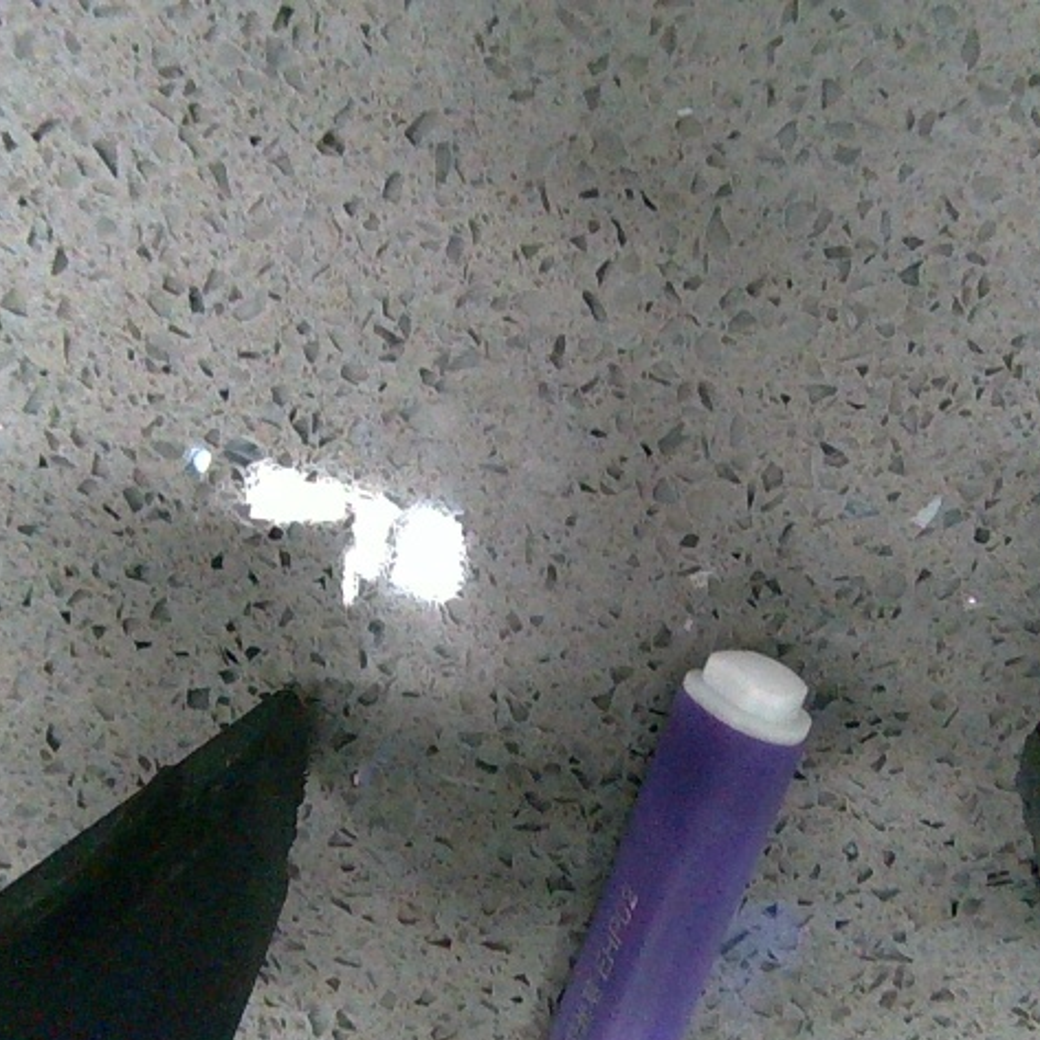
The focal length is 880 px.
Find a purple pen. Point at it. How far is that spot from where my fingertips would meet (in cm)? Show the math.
Where the fingertips would meet: pixel (656, 725), depth ≈ 10.2 cm
Purple pen: pixel (739, 724), depth ≈ 9.3 cm
Forward = object depth − fingertip depth = 9.3 − 10.2 = -0.9 cm
Right of the fingertips ≈ 0.8 cm
Down from the fingertips ≈ -0.2 cm
Straight-line distance = √(forward² + right² + down²) = √((-0.9)² + 0.8² + (-0.2)²) = 1.2 cm
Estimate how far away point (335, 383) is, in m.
0.095
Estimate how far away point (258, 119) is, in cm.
9.0
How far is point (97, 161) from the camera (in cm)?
9.0
